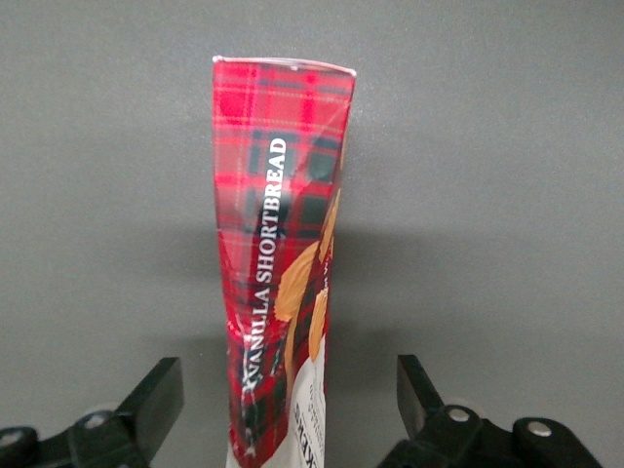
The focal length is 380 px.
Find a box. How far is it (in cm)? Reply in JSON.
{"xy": [285, 253], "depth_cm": 11.1}
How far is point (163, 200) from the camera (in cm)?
21.3
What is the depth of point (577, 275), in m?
0.23
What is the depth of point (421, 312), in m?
0.23
